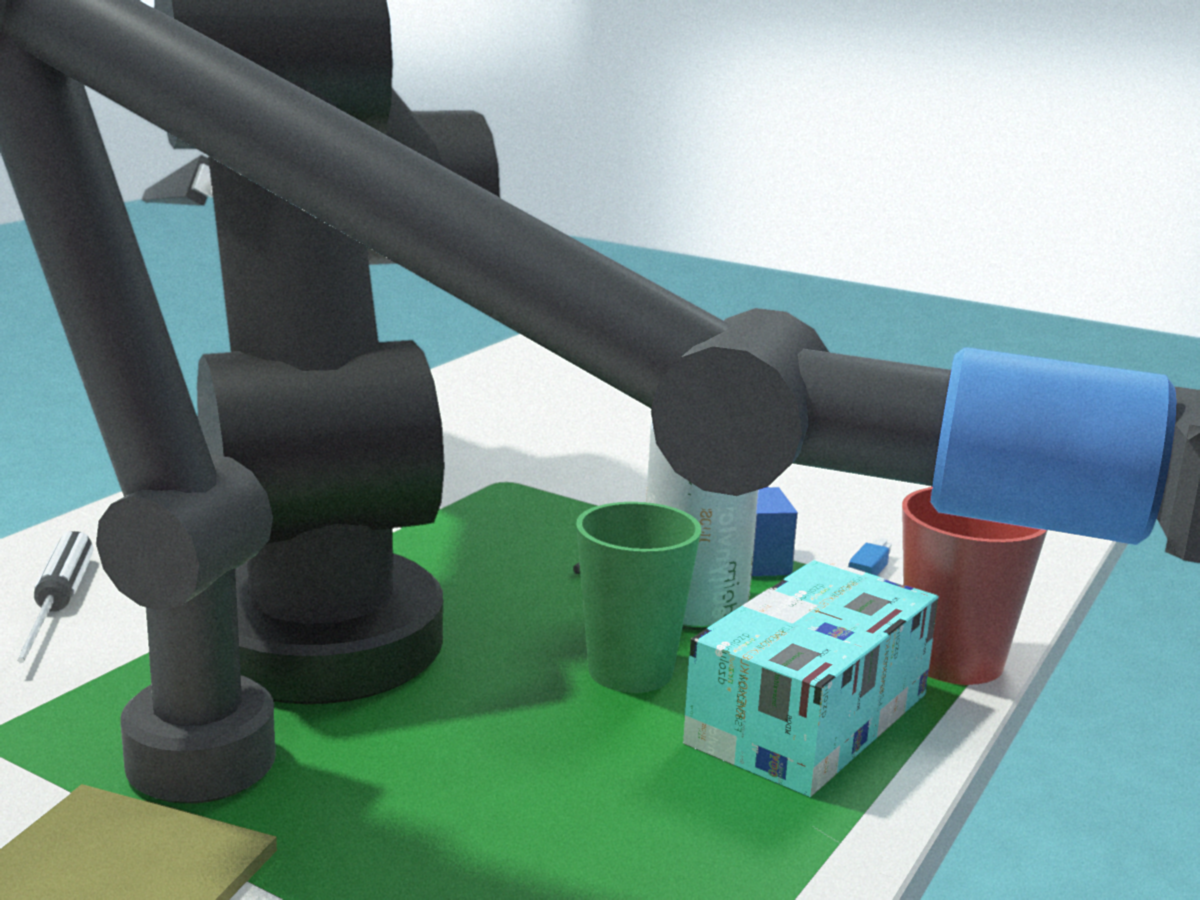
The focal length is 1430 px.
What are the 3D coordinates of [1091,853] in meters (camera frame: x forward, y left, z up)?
(2.070, -0.711, -0.583)

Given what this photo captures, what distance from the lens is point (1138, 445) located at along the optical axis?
45.8cm

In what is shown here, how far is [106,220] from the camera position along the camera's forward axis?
23.87 inches

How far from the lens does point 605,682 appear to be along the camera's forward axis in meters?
0.78

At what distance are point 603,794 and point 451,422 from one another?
0.54 metres

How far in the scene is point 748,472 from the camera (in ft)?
1.62

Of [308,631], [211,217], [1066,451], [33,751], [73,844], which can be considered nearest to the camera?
[1066,451]

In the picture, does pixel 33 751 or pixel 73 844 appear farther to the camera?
pixel 33 751

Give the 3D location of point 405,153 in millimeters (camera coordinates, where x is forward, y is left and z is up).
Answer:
(540, 73, 112)

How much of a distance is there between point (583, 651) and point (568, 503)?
22.1cm

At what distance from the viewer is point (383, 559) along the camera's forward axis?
0.78 meters

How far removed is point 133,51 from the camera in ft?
1.82

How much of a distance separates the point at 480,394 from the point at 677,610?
1.725 ft

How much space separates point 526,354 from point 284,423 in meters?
0.67

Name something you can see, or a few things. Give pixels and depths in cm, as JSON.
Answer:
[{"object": "box", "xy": [808, 673], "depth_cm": 68.1}, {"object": "cup", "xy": [968, 585], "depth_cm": 77.3}]

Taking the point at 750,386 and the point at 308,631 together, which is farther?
the point at 308,631

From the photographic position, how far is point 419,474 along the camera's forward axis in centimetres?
74.3

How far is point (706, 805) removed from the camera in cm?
68.2
